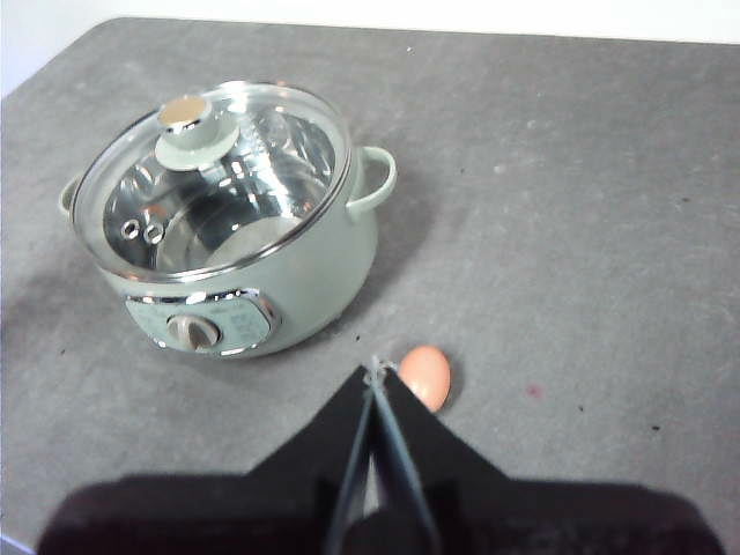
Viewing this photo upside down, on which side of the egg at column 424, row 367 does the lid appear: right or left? right
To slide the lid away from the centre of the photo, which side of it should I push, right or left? right
